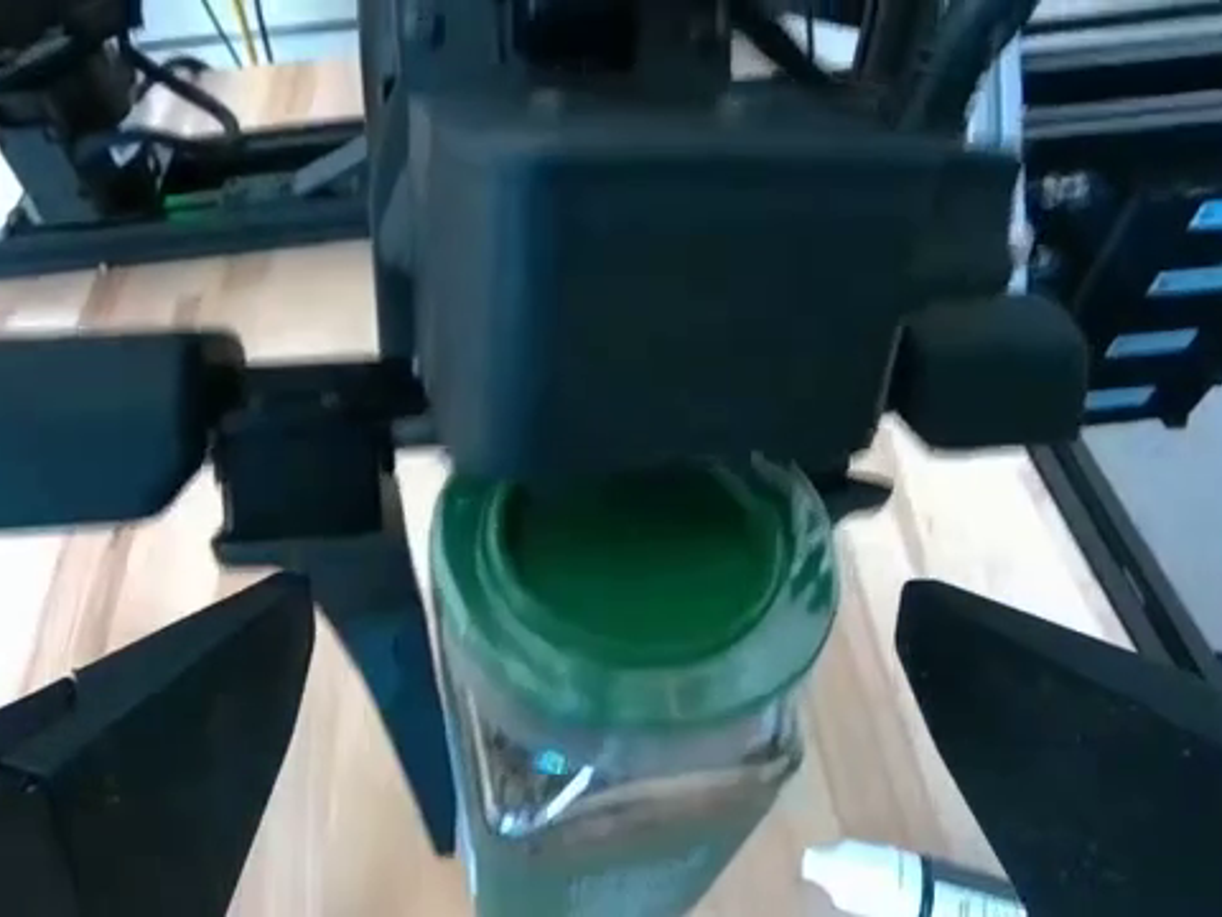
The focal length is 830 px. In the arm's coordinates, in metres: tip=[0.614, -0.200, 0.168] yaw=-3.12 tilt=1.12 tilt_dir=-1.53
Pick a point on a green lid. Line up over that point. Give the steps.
Green lid: at (635, 551)
Where the gripper would land: (610, 607)
Gap right in the picture ~ 0.002 m
Gap up in the picture ~ -0.012 m, after correcting for the viewing angle (in raw pixels, the point is above the landing spot)
Picture right, in the arm's axes = (cos(yaw), sin(yaw)) = (cos(-3.12), sin(-3.12)) = (-1.000, -0.022)
Picture up, in the arm's axes = (-sin(yaw), cos(yaw)) = (0.022, -1.000)
Move = gap right * picture right + gap up * picture up = 0.002 * (-1.000, -0.022) + (-0.012) * (0.022, -1.000) = (-0.002, 0.012) m
New position = tip + move = (0.614, -0.200) + (-0.002, 0.012) = (0.612, -0.188) m
Length of the move = sqrt((-0.002)**2 + 0.012**2) = 0.012 m
Lined up already (within 0.02 m)? 0.012 < 0.02, so yes
